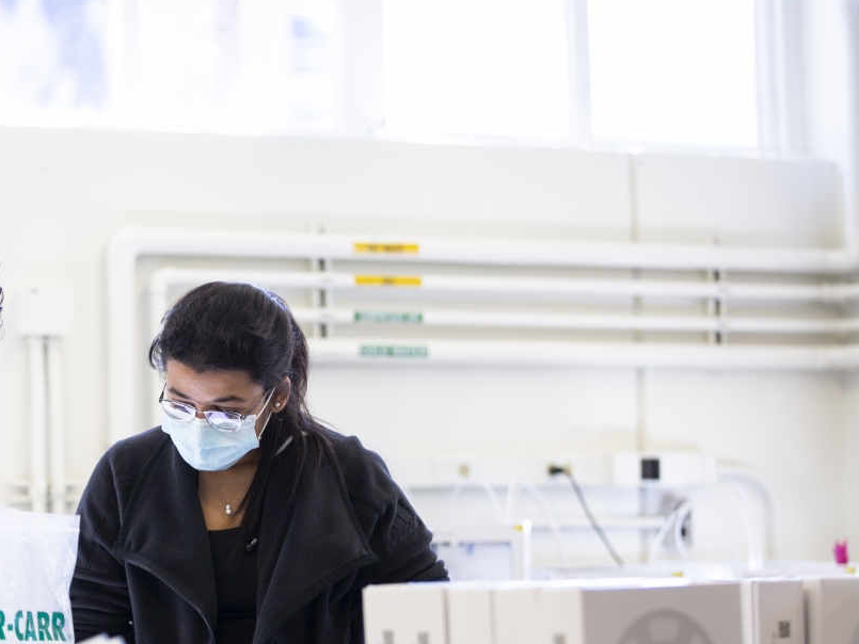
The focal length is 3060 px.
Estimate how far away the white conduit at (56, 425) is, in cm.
659.7
